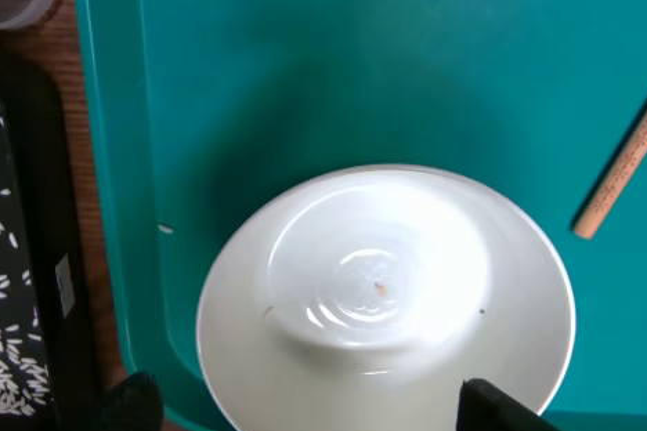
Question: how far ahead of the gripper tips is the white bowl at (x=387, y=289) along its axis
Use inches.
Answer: 3.4 inches

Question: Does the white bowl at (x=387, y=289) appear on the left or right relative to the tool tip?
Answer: Right

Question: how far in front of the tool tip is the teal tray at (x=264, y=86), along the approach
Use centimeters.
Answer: 9.8 centimeters

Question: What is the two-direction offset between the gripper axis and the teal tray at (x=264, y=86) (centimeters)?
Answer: 1.6 centimeters left and 5.0 centimeters up

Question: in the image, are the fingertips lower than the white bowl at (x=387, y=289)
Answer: Yes

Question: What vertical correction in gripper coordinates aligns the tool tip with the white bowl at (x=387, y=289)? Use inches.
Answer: 1.1 inches down

